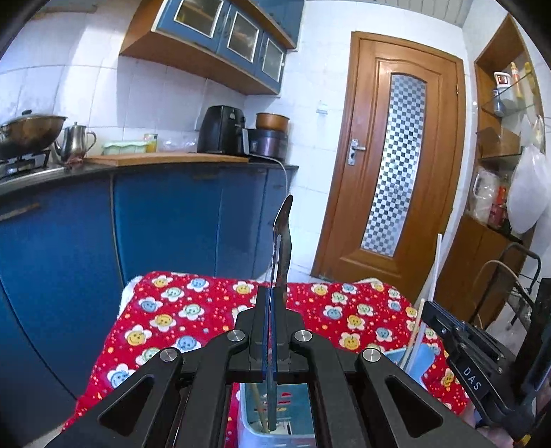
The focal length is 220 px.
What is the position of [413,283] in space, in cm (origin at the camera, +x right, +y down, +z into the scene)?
(100.5, 41.8, 130.0)

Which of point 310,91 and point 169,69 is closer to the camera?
point 169,69

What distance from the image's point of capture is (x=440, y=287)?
1052mm

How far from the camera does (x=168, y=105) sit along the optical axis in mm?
971

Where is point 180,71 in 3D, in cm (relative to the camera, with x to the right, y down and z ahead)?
(-54.0, -88.7, 93.7)

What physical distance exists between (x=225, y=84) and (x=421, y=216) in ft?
5.228

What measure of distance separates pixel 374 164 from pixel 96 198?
4.720 ft

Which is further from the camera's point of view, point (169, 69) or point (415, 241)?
point (415, 241)

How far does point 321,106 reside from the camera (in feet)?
4.387

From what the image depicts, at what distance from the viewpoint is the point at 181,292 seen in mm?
352

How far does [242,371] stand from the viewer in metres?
0.062

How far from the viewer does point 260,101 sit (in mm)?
1502

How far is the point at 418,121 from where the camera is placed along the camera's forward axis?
108.6 cm

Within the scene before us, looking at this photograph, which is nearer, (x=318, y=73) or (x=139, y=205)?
(x=139, y=205)

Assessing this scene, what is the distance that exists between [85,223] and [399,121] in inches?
64.35

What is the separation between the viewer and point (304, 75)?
4.335ft

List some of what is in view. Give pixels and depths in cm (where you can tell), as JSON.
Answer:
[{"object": "metal spoon", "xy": [282, 241], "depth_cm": 12.6}, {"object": "light blue plastic bin", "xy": [247, 422]}, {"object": "wooden door", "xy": [392, 170], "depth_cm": 124.5}, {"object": "red flowered cloth", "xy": [178, 322], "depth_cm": 28.2}]

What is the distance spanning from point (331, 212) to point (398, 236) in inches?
19.96
